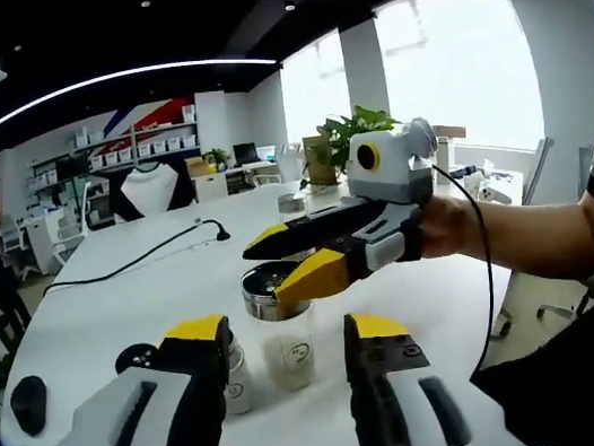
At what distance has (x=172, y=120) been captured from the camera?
4.317 meters

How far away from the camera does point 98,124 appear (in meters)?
3.437

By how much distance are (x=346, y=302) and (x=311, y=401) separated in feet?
0.537

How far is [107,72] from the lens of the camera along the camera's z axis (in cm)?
237.4

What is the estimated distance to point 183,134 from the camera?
4428 mm

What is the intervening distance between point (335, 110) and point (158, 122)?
3.754 m

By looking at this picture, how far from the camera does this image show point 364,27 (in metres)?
2.103

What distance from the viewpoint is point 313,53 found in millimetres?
3056

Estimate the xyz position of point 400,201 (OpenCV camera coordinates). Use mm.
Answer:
(87, -17, 187)

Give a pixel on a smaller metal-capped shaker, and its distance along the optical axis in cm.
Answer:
(237, 379), 15.4 cm

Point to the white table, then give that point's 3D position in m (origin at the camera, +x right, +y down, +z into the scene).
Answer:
[123,305], at (-0.309, 0.153, 0.325)

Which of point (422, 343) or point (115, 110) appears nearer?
point (422, 343)

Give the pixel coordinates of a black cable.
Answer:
(124, 269)

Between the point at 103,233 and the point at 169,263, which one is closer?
the point at 169,263

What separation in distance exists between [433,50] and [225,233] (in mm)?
2609

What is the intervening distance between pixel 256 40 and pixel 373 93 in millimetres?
2088

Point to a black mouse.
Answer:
(29,404)

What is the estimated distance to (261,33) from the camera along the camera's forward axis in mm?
2709

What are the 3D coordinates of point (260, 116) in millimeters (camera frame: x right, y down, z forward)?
(-805, -2350, 4855)

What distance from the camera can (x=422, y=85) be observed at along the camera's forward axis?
1937 mm

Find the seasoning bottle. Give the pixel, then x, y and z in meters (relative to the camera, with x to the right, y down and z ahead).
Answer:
(290, 357), at (-0.004, 0.111, 0.173)

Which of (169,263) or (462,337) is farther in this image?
(169,263)
